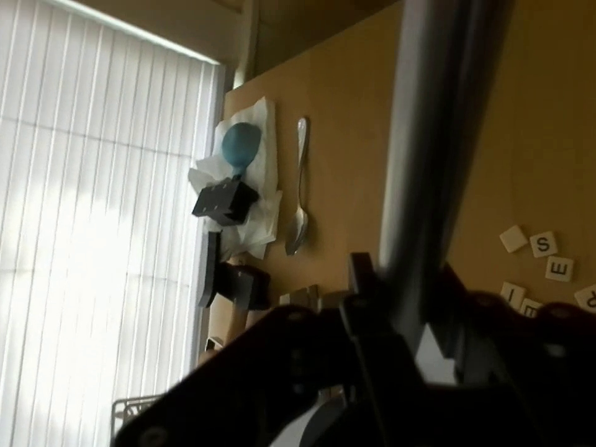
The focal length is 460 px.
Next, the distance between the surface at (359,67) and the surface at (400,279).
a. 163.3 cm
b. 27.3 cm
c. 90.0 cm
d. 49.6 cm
d

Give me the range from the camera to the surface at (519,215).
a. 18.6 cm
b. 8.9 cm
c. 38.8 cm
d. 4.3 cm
c

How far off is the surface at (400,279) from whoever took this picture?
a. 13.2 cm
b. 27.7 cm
a

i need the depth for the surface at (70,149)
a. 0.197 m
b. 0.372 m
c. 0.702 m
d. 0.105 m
c

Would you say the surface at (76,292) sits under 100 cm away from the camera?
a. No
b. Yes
b

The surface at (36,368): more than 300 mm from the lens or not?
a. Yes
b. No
a

